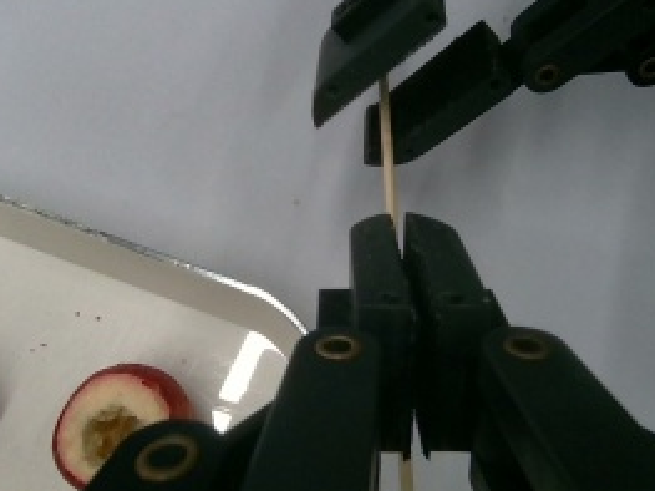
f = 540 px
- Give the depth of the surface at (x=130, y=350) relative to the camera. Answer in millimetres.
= 149
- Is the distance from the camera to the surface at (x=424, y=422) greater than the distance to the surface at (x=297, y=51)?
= No
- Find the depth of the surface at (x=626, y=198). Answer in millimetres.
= 160
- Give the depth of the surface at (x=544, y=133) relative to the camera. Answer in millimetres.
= 169
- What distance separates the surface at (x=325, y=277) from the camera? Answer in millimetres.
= 157
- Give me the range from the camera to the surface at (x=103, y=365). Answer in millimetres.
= 148
